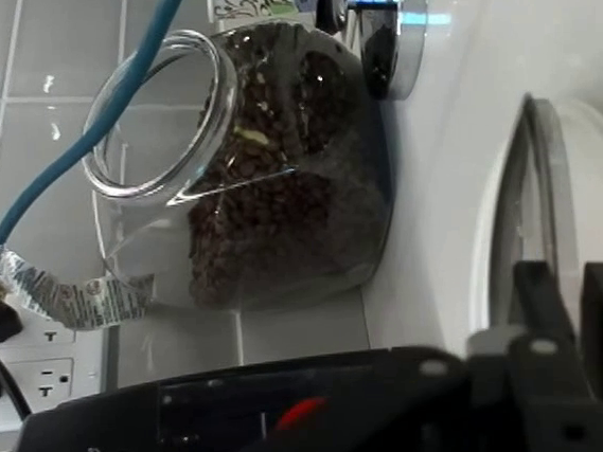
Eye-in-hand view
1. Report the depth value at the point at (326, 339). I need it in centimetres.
Maybe 63.9 centimetres.
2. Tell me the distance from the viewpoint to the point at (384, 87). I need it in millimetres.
It's about 504 millimetres away.
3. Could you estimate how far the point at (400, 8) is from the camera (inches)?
That's 17.3 inches.
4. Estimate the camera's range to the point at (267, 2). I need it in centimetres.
Close to 78.4 centimetres.
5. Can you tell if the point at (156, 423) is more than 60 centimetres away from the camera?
No
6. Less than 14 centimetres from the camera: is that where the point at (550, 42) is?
No
